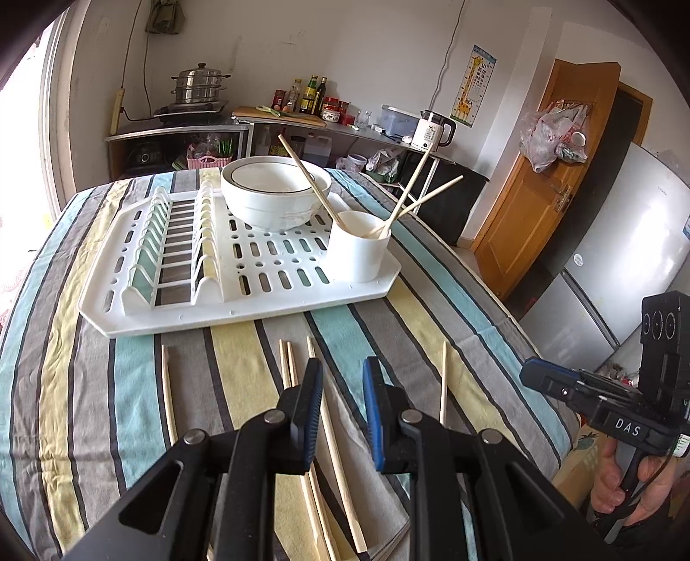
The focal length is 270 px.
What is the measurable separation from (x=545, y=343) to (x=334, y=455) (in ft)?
4.29

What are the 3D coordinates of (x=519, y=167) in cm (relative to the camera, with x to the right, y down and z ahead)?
(138.1, -100.0, 153.3)

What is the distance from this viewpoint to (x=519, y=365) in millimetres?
297

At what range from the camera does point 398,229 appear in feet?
1.53

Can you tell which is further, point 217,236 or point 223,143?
point 223,143

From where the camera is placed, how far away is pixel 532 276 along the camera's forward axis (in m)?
1.56

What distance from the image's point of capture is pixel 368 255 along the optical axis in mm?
285

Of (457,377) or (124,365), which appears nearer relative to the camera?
(124,365)

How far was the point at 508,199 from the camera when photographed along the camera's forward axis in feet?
5.51

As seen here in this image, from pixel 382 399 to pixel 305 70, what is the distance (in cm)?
169.9

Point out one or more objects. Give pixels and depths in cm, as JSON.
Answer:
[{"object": "white drying rack", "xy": [129, 311], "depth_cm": 19.2}]

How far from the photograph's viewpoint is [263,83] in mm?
1107

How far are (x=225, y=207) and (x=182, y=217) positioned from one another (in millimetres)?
73

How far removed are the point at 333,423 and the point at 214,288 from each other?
0.524 ft

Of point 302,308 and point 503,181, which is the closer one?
point 302,308

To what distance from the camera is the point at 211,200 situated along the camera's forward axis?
0.35 meters

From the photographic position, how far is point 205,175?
1.463 ft

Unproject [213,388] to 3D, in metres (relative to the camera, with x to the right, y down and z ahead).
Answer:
(-0.103, 0.074, 0.189)
